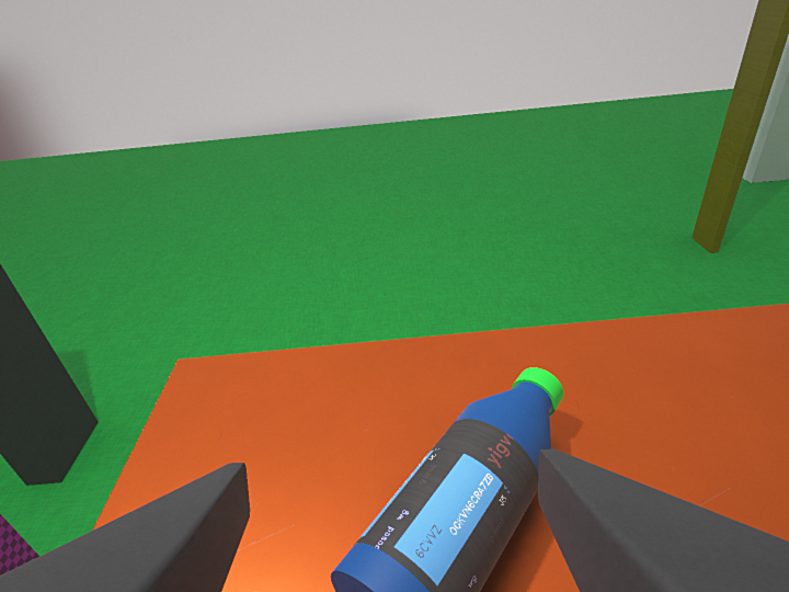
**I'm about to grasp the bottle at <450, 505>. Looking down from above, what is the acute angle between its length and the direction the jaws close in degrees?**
Approximately 51°.

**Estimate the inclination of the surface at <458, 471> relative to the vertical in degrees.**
Approximately 90°.

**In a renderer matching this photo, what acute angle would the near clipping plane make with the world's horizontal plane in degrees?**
Approximately 56°.

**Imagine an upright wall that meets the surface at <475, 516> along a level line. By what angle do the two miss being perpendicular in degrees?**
Approximately 36°.

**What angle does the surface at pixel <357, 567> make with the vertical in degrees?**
Approximately 65°.

